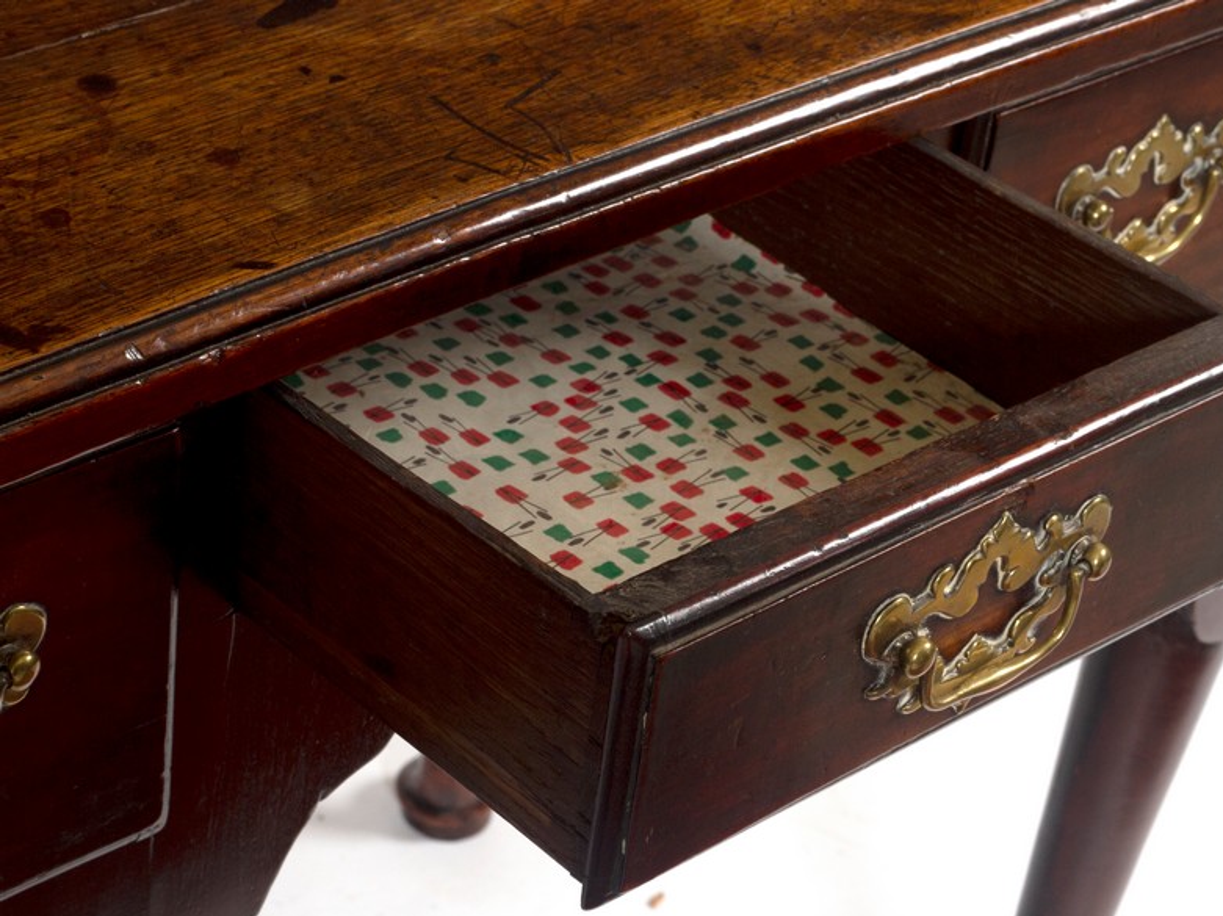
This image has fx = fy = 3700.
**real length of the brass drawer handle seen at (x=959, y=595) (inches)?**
3.9 in

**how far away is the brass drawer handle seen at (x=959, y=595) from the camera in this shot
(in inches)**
47.0 in

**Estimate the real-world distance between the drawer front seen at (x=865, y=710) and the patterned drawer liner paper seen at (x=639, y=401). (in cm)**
17.1 cm

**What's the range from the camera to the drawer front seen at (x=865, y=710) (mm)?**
1201 mm

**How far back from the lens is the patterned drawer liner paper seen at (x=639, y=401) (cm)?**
130.8 cm

